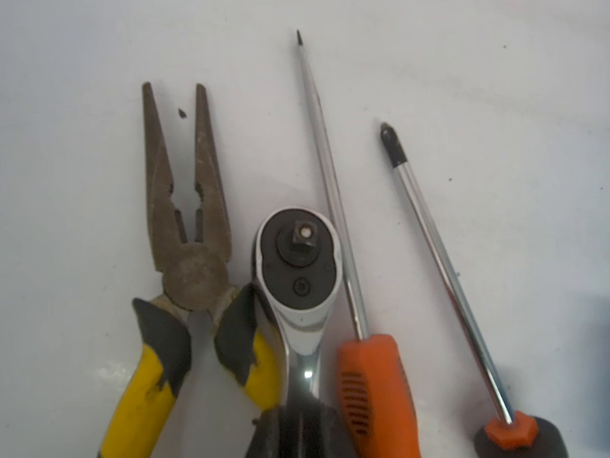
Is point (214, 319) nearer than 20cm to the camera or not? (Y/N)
Y
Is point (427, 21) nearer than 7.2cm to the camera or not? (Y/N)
N
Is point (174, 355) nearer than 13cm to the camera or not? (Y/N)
Y
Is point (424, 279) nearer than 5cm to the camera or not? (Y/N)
N
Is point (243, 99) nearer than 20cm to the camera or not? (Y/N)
Y
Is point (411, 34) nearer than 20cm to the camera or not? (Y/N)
Y
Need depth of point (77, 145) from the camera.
approx. 10.9cm
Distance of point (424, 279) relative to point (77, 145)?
approx. 12.5cm
